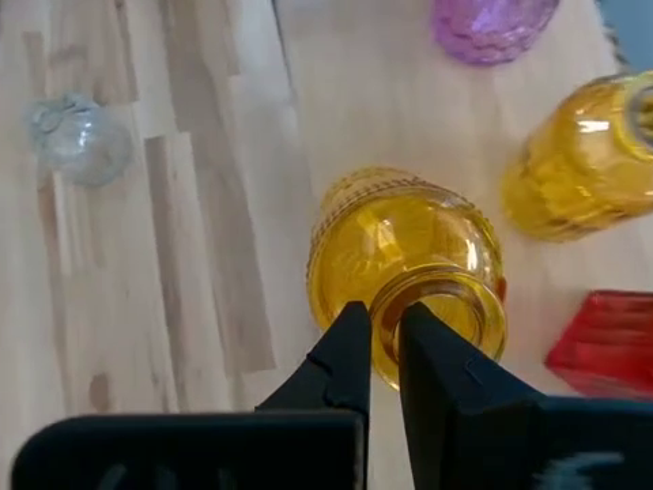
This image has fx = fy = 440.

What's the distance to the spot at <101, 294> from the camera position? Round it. 0.40 m
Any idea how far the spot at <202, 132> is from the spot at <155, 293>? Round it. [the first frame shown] 0.16 m
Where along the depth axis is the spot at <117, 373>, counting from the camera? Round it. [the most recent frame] 0.38 m
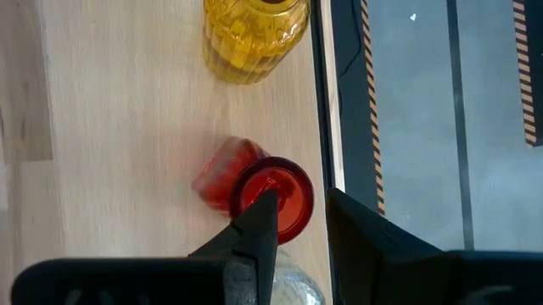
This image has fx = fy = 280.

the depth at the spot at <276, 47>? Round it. 0.15 m
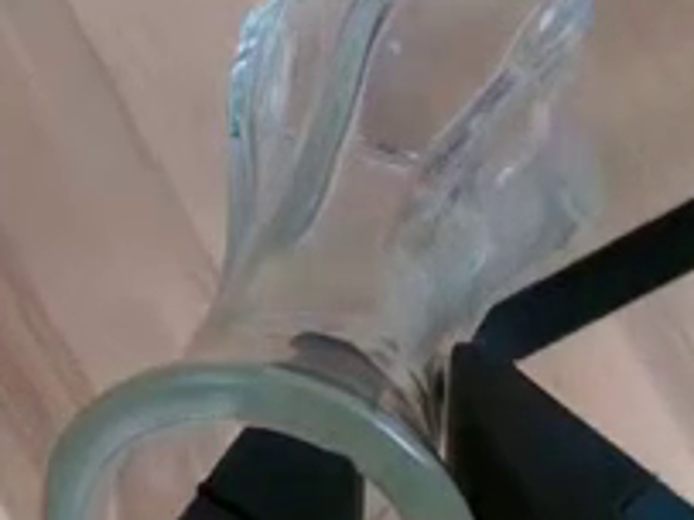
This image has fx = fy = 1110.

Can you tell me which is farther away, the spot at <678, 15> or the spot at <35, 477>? the spot at <35, 477>
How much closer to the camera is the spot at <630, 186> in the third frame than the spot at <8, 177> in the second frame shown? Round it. 0.08 m
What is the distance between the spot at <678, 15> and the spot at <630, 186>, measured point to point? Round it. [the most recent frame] 0.03 m
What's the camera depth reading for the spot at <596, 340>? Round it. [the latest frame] 0.37 m
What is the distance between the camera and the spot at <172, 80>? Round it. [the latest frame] 0.22 m
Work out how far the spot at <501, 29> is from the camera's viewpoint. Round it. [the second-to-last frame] 1.66 m
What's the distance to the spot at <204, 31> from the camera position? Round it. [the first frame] 0.44 m
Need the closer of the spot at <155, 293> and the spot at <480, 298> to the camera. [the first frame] the spot at <480, 298>
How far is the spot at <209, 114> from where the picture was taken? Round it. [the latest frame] 0.22 m
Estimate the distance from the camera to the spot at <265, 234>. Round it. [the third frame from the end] 0.40 m
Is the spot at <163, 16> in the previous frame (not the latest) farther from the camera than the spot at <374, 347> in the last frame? yes
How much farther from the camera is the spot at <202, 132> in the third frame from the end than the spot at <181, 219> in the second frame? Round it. 0.21 m
